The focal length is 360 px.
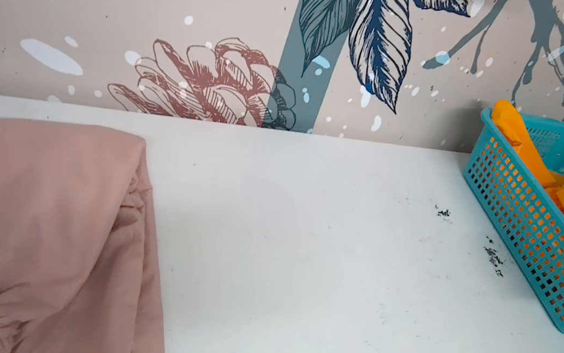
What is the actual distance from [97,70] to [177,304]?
0.30 metres

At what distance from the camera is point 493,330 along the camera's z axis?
0.46 m

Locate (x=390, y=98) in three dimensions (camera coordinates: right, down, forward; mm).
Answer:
(176, -116, 607)

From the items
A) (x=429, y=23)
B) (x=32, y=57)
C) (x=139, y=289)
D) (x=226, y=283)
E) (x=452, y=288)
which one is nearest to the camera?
(x=139, y=289)

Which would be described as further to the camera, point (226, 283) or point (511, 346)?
point (511, 346)

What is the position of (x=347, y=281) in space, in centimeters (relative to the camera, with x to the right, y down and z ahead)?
(7.8, 11.7, 42.9)

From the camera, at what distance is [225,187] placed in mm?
458

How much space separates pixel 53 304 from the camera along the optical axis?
0.912ft

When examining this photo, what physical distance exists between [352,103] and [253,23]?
205 mm

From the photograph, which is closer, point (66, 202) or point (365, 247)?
point (66, 202)

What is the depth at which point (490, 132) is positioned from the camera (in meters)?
0.59

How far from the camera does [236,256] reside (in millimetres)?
401

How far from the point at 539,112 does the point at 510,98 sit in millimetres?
88

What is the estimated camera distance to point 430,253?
0.51 meters

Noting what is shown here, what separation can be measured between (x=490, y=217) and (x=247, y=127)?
16.20 inches

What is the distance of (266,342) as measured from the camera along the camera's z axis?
1.147ft

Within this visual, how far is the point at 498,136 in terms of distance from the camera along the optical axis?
22.03 inches

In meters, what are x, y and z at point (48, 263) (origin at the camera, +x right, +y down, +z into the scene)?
(-0.191, 0.067, 0.290)

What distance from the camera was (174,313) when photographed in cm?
33.9

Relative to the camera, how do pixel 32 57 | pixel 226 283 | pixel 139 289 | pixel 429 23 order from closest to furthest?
1. pixel 139 289
2. pixel 226 283
3. pixel 32 57
4. pixel 429 23

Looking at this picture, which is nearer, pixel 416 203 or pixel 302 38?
pixel 302 38

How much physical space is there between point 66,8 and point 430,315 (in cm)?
53.3

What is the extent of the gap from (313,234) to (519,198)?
0.32 metres
